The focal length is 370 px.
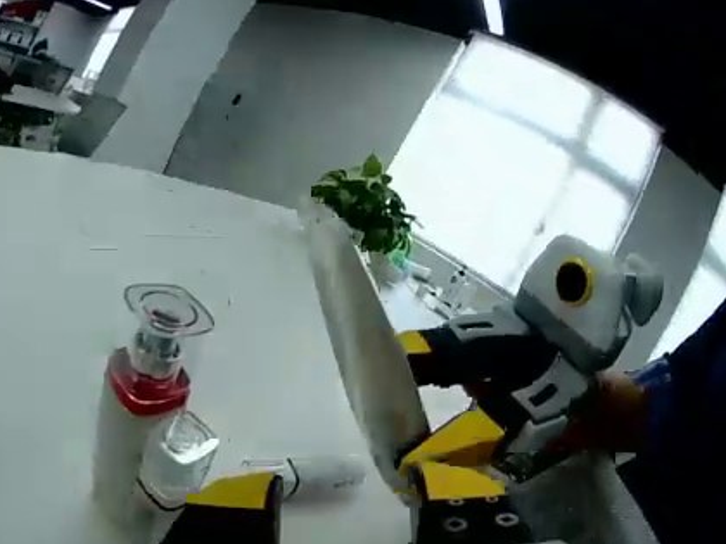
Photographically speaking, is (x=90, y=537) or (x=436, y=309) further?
(x=436, y=309)

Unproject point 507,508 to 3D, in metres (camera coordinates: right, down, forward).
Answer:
(0.038, 0.060, 0.074)

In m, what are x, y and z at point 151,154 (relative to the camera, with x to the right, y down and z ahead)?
(-1.796, -1.051, 2.647)

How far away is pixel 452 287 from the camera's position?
1.826 metres

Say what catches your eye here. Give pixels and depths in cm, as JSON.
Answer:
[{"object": "red-collared bottle", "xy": [137, 413], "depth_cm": 13.3}]

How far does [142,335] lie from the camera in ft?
0.460

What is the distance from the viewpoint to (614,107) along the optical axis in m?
2.146

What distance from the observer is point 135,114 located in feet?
7.579

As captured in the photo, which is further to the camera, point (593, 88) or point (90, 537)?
point (593, 88)

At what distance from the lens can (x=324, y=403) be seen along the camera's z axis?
442mm

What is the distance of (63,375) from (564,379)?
387mm

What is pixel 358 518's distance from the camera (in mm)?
284

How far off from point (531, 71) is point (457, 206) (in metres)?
1.336

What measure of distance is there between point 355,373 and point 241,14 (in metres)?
3.578

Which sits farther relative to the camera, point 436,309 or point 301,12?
point 301,12

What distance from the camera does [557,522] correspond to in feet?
0.663

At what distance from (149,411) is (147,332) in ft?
0.122

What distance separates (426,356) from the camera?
0.187 metres
